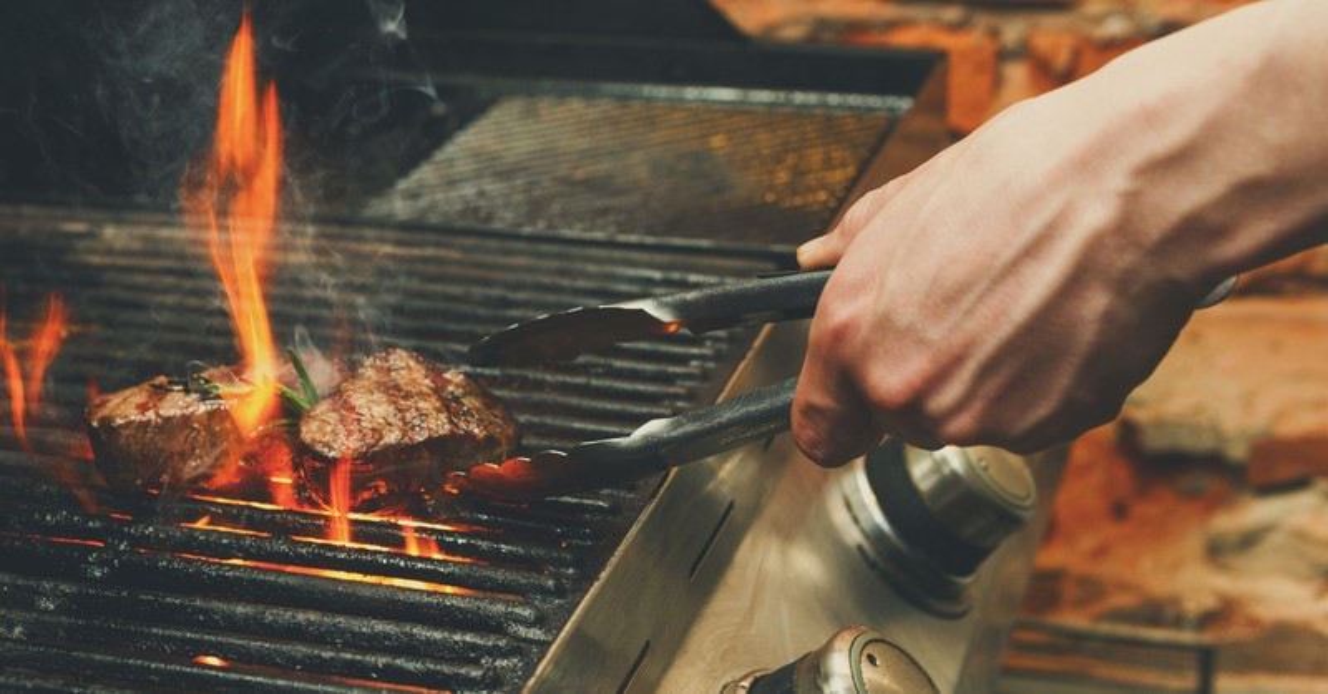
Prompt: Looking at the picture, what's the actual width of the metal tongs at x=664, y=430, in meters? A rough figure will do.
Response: Roughly 0.05 m

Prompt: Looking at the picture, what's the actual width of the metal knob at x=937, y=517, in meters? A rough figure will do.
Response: Roughly 0.06 m

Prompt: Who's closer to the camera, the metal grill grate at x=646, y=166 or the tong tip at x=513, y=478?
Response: The tong tip

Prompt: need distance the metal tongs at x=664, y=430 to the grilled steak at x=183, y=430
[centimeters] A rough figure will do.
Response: Roughly 16 cm

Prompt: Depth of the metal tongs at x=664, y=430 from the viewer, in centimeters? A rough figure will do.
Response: Roughly 60 cm

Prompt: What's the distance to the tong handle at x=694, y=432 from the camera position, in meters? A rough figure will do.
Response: Roughly 0.59 m

